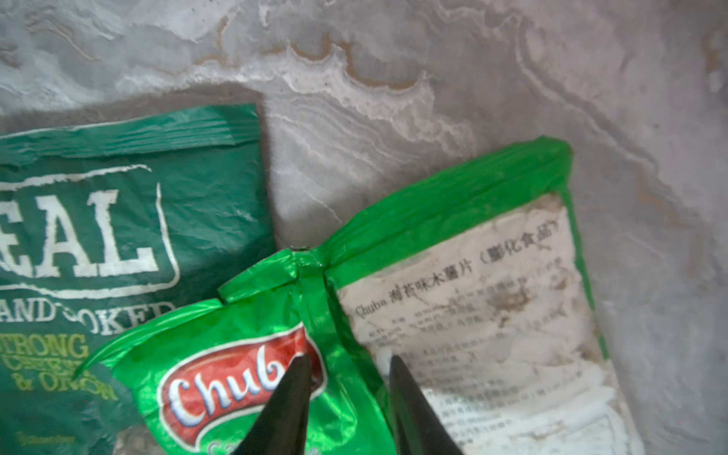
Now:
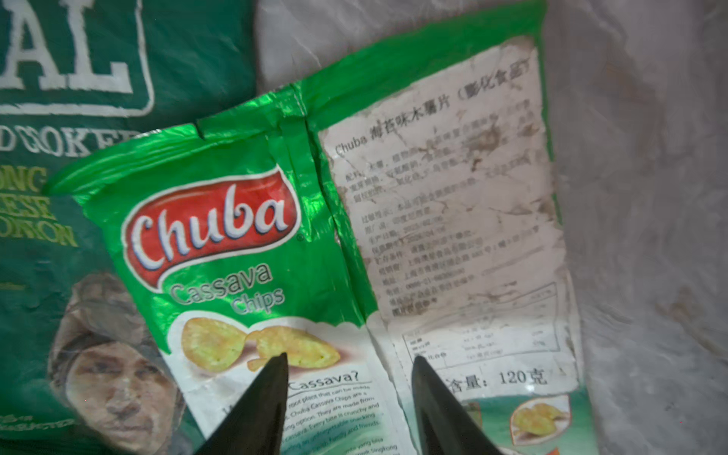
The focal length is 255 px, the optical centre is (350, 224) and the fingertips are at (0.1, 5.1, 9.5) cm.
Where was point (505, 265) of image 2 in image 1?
[547, 409]
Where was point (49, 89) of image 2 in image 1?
[82, 277]
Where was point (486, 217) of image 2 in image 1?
[520, 368]
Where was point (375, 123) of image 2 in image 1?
[394, 287]
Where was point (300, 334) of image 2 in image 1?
out of view
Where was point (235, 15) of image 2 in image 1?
[250, 191]
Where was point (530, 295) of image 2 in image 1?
[581, 431]
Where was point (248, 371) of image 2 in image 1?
out of view
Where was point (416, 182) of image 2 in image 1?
[441, 333]
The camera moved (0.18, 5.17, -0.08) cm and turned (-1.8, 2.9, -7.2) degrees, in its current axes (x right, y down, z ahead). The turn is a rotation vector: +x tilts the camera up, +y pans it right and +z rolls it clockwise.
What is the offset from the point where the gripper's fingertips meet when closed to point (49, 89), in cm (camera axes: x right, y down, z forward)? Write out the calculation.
Same point in image 1: (82, 277)
Lens distortion: small, but non-square pixels can throw off triangulation
Depth ≈ 9.9 cm
Right of the camera ≈ -11.7 cm
Down from the camera ≈ -4.9 cm
From the fingertips = (right, down, depth) − fingertips = (-11.7, -4.9, 9.9) − (0.1, 5.1, 9.5) = (-11.8, -10.0, 0.4) cm
Is that point where the fingertips would close? no
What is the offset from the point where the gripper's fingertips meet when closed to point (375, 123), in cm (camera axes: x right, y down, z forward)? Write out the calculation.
Same point in image 1: (394, 287)
Lens distortion: small
Corrected for the turn = (394, 287) rotated by (1.8, -2.9, 7.2) degrees = (373, 282)
Parallax in y = 282 − 123 = 159 px
Pixels from centre = 282 − 224 = 58 px
Depth = (focal length × move down − pixels from centre × move ahead) ÷ parallax = (255 × 5.17 − 58 × (-0.08)) ÷ 159 = (1318.35 − (-4.64)) ÷ 159 = 1322.99 ÷ 159 = 8.3 cm
Right of the camera ≈ 0.8 cm
Down from the camera ≈ -3.1 cm
From the fingertips = (right, down, depth) − fingertips = (0.8, -3.1, 8.3) − (0.1, 5.1, 9.5) = (0.7, -8.2, -1.2) cm
Is that point where the fingertips would close? no
